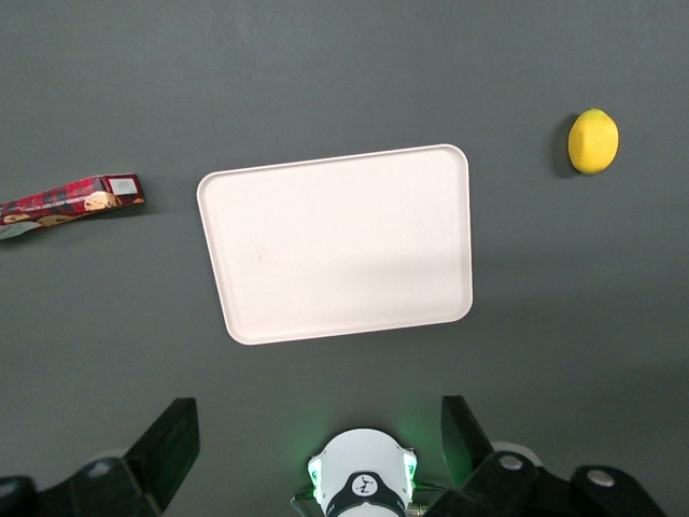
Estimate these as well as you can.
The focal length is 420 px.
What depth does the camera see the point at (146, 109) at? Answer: 21.9 inches.
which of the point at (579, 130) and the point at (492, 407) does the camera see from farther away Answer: The point at (492, 407).
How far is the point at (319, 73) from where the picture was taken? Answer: 21.6 inches.
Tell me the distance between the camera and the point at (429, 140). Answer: 22.6 inches.
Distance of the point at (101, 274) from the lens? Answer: 24.4 inches.
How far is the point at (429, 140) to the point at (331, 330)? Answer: 12.4 inches.
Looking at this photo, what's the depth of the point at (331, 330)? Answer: 25.7 inches.
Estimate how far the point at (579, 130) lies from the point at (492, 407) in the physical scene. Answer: 17.5 inches.
